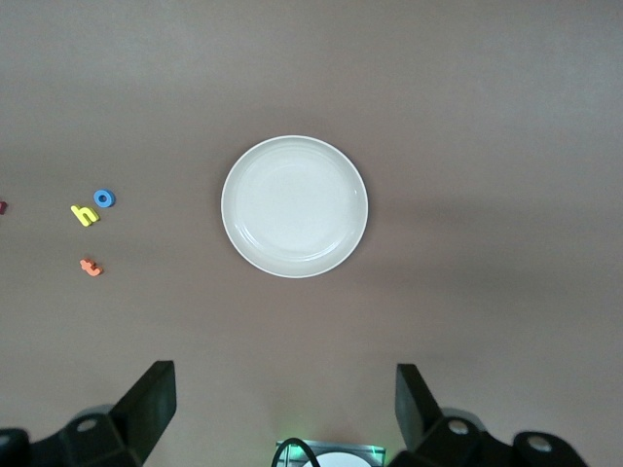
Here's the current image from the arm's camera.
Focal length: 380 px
### how far in front of the tool tip is the plate seen at (295, 198), along the approach
Answer in centimetres.
37.4

### From the gripper's perspective, how far above or below its aim is the plate seen at (295, 198) (centimetres)? Use signs: + is down.
-6.7

